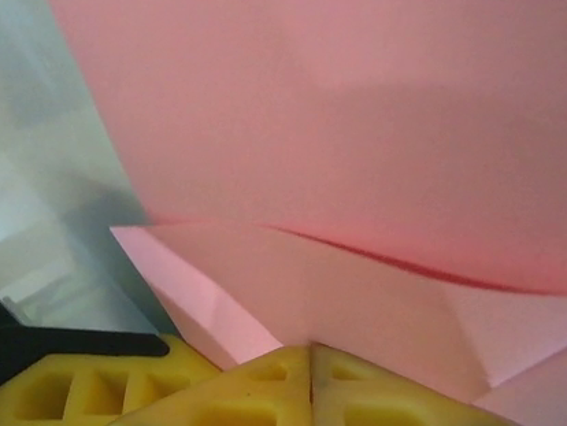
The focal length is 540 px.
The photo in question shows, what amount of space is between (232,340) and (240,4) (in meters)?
0.069

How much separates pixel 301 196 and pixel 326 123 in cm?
1.4

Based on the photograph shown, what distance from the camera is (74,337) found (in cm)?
12.4

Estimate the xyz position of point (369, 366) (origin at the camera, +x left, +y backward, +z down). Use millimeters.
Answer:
(-13, -83, 23)

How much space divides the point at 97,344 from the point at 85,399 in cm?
1.4

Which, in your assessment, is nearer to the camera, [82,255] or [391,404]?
[391,404]

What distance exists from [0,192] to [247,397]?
0.210m

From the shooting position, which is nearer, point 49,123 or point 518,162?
point 518,162

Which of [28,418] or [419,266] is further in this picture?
[28,418]

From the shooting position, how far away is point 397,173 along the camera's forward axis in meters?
0.062

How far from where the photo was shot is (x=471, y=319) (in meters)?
0.063

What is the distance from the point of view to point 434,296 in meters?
0.065

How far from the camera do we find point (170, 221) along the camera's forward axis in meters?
0.111

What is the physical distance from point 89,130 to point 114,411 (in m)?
0.062

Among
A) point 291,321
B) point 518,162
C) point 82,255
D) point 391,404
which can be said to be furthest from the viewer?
point 82,255

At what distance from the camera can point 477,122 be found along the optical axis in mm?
53

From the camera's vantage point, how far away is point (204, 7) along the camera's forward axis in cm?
7.3

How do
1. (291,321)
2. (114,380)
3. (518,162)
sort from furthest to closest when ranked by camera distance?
1. (114,380)
2. (291,321)
3. (518,162)

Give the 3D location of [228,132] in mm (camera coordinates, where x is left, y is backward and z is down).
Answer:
(8, -82, -12)

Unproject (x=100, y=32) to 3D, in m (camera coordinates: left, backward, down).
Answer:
(0.033, -0.097, -0.033)

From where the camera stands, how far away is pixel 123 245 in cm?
12.9

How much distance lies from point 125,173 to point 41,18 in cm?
3.8

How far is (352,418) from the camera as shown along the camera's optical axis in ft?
0.239
